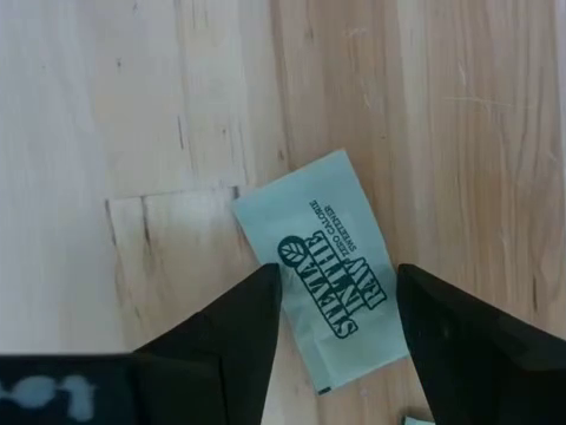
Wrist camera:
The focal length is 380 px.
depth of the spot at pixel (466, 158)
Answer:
0.102 m
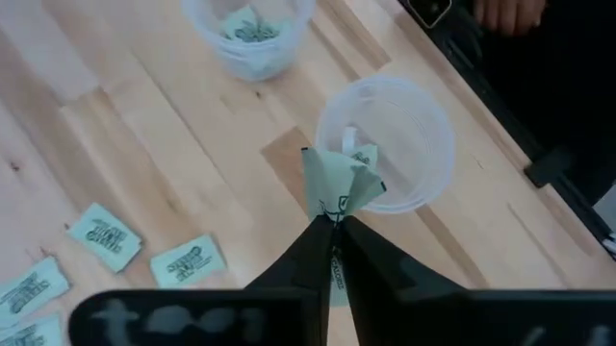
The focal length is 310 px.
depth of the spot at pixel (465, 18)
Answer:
0.310 m
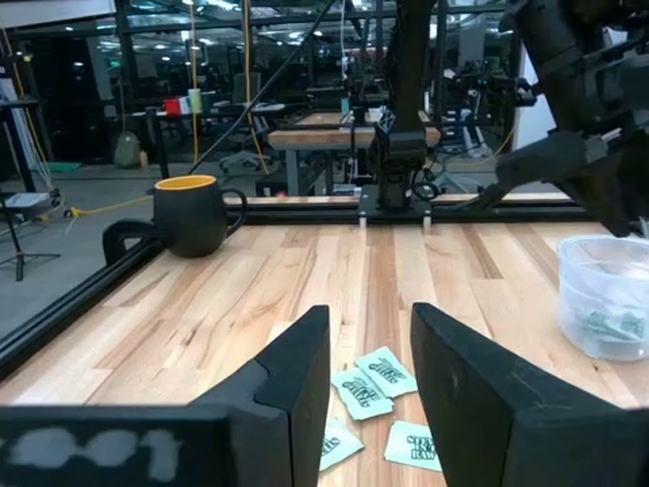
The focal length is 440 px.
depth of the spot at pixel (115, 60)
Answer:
4.218 m
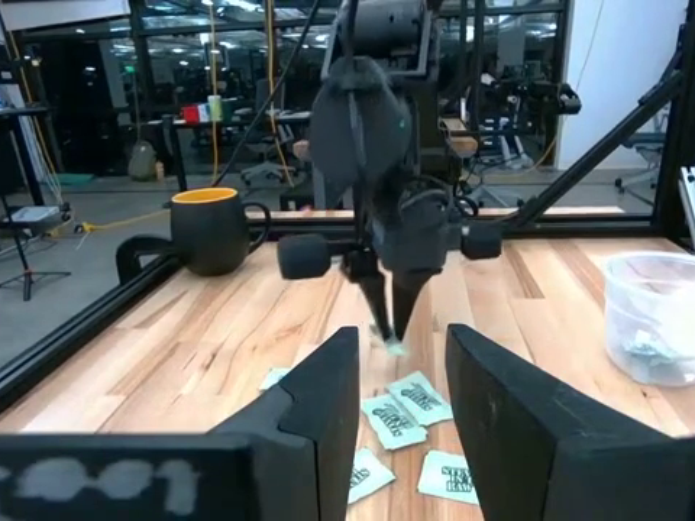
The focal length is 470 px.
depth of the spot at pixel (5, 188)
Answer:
3.566 m
